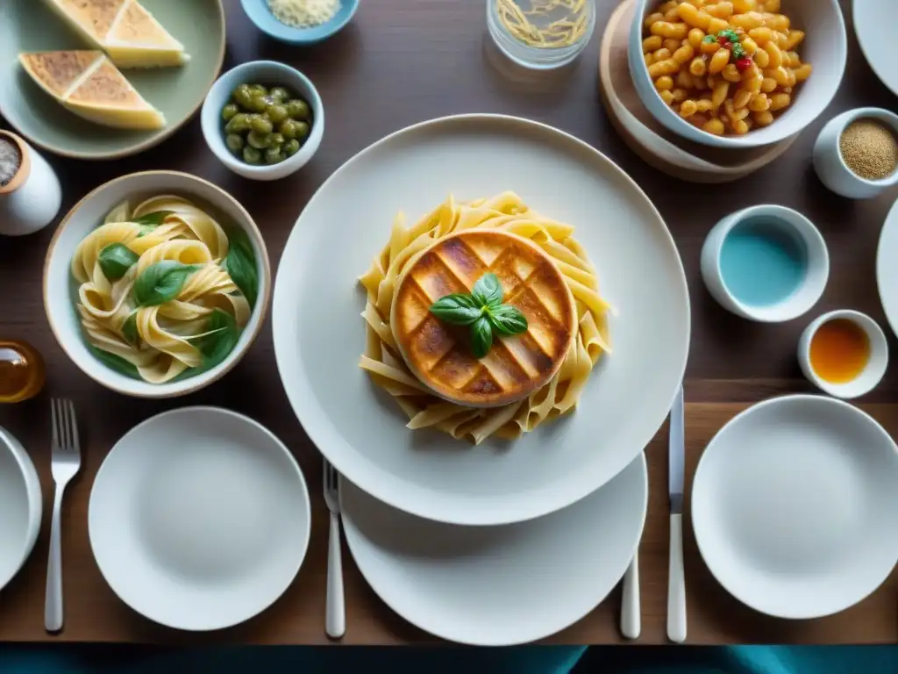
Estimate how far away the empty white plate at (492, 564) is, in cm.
65.8
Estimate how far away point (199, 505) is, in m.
0.667
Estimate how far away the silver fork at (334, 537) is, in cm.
66.7
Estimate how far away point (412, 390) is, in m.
0.644
